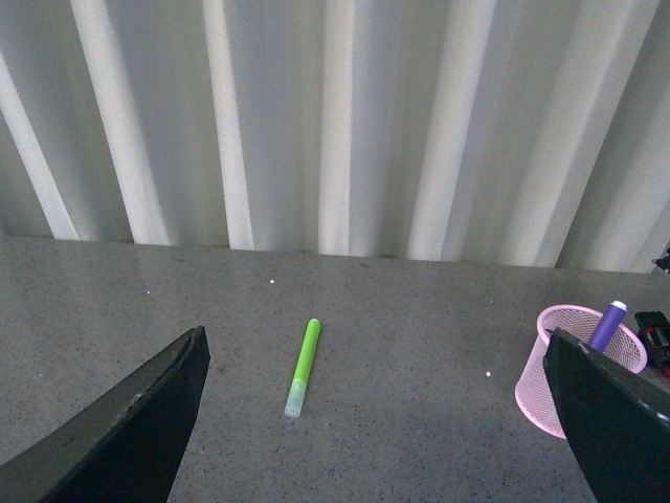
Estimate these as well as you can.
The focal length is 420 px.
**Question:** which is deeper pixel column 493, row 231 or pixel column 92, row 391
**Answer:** The more distant is pixel column 493, row 231.

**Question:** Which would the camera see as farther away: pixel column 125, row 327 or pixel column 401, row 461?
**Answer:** It's pixel column 125, row 327.

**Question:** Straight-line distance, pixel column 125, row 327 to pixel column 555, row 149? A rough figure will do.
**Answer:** That's roughly 24 inches.

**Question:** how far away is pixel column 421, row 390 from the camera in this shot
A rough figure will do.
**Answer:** It's 17 inches away.

